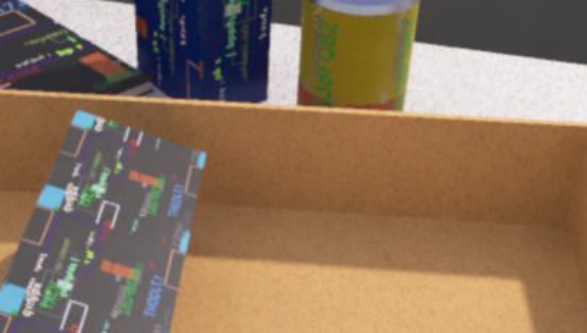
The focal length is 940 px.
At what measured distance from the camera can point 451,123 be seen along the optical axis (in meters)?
0.552

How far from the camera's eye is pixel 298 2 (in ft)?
3.239

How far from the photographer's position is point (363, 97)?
2.030ft

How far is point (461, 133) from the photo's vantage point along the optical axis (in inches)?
21.86

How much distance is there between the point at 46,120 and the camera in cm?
56.0

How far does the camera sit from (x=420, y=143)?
0.560 meters

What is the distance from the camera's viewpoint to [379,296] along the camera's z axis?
52.9 cm

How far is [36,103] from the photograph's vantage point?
55.3 centimetres

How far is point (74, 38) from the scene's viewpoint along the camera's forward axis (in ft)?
2.463

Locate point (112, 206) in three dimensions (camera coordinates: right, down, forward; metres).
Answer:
(-0.088, 0.020, 0.454)
